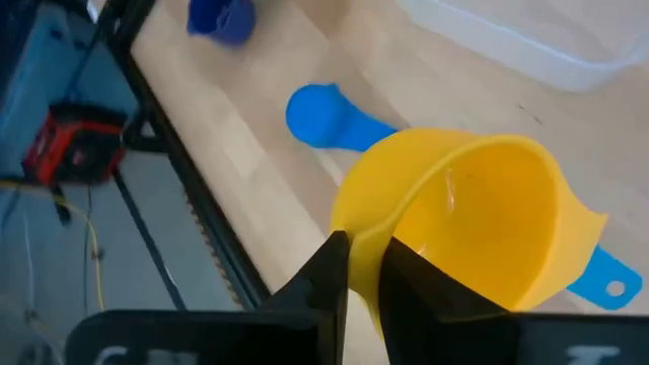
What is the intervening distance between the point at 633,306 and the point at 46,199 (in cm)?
335.5

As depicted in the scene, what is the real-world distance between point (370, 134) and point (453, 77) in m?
0.090

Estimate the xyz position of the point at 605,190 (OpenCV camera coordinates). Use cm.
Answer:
(20.1, 0.3, 23.5)

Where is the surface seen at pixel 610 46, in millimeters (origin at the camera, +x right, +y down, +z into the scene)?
(208, -103, 239)

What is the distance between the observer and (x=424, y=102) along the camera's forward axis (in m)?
0.304

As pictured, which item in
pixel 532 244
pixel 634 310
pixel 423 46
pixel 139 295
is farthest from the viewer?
pixel 139 295

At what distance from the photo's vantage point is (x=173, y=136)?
46.7cm

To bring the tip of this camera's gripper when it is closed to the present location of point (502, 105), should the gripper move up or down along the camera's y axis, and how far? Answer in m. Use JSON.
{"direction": "up", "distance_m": 0.086}

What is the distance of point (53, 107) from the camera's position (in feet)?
5.449

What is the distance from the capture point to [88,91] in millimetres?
2304

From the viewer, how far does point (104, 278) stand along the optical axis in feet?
6.767

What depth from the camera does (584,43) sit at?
0.247m

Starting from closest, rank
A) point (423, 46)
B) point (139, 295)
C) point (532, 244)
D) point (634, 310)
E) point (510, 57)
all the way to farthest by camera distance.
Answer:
point (532, 244) < point (634, 310) < point (510, 57) < point (423, 46) < point (139, 295)

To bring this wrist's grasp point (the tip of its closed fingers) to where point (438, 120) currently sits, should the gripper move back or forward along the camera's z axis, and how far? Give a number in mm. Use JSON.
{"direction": "forward", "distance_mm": 187}

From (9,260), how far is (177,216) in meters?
2.288

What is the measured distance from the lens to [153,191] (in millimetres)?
1869

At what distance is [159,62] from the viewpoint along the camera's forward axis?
50.5 cm

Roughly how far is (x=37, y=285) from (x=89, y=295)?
796 millimetres

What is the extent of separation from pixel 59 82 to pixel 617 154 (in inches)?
132.13

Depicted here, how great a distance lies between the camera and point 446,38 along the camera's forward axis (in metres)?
0.296

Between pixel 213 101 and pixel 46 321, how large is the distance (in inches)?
117.72

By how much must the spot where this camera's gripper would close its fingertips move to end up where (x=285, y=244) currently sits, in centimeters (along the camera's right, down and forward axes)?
(-5.8, 4.7, 26.2)

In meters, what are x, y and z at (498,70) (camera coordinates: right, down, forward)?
(0.144, -0.097, 0.274)

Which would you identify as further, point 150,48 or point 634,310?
point 150,48

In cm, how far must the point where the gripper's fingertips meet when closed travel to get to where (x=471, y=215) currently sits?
6.4

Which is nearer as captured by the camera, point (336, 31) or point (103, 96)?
point (336, 31)

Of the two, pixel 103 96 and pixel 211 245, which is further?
pixel 103 96
